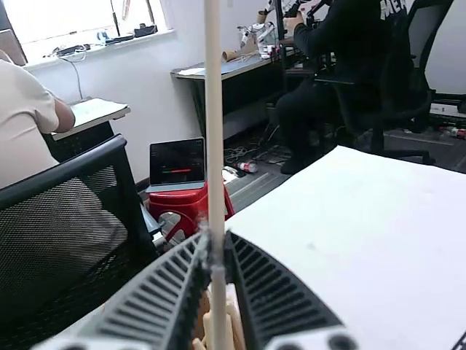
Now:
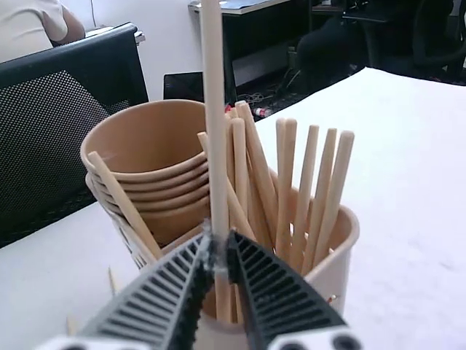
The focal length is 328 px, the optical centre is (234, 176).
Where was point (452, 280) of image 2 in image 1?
out of view
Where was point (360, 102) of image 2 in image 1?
[336, 183]
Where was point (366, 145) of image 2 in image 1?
[346, 231]
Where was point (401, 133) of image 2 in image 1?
[376, 217]
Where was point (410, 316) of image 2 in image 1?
out of view
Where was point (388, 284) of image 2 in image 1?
out of view
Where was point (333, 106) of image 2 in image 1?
[313, 188]
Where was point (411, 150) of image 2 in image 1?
[386, 236]
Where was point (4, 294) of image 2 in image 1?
out of view
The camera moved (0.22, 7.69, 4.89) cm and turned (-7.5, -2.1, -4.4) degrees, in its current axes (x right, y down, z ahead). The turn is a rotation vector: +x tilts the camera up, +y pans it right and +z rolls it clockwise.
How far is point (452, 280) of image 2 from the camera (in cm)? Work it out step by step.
Match in image 1: out of view, so can't triangulate
Depth ≈ 28.8 cm
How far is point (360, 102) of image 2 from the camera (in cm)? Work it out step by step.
Match in image 1: (336, 183)
Lens distortion: small
Corrected for the turn = (336, 183) rotated by (7.5, 2.1, 4.4) degrees = (351, 148)
Parallax in y = 148 - 102 = 46 px
Pixels from centre = 148 - 176 = -28 px
Depth = (focal length * move down - pixels from centre * move ahead) / parallax = (328 * 7.69 - (-28) * 4.89) / 46 = (2522.32 - (-136.92)) / 46 = 2659.24 / 46 = 57.8 cm
